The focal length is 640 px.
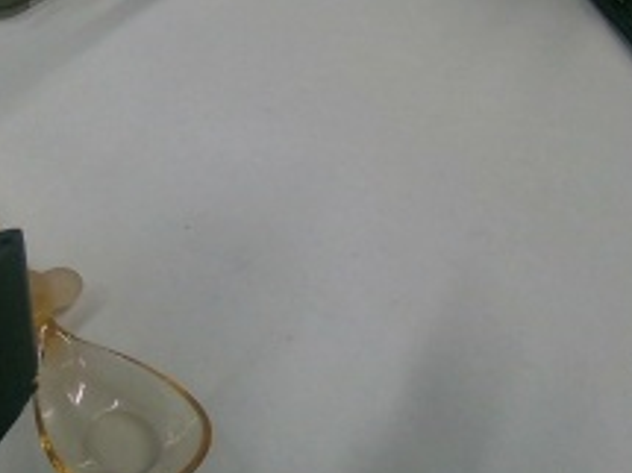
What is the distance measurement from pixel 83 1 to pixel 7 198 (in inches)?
3.54

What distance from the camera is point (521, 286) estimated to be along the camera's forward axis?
17.0cm

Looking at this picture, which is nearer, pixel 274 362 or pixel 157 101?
pixel 274 362

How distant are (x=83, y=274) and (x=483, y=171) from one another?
118 millimetres

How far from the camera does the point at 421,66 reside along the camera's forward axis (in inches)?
8.71

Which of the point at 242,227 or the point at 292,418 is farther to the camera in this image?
the point at 242,227

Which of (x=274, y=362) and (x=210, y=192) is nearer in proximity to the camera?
(x=274, y=362)

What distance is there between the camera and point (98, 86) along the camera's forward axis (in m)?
0.190

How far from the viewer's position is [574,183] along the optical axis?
19.7 centimetres

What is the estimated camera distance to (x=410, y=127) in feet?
0.658

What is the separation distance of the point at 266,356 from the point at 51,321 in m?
0.048

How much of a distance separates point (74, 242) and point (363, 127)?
0.092 meters

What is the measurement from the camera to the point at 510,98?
21.7cm

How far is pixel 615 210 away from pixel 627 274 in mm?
24

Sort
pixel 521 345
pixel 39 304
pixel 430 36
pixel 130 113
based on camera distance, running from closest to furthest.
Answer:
pixel 39 304, pixel 521 345, pixel 130 113, pixel 430 36

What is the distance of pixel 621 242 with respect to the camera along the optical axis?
7.31 inches

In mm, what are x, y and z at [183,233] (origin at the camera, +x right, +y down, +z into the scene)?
(-34, -1, 163)

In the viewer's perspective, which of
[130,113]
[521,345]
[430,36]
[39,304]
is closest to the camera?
[39,304]

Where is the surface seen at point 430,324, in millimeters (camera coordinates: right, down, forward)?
(28, 21, 159)

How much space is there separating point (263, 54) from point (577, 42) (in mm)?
122

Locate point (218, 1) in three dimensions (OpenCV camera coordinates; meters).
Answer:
(-0.035, -0.085, 0.226)

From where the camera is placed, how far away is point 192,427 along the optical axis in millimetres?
133

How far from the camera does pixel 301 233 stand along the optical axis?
0.554ft
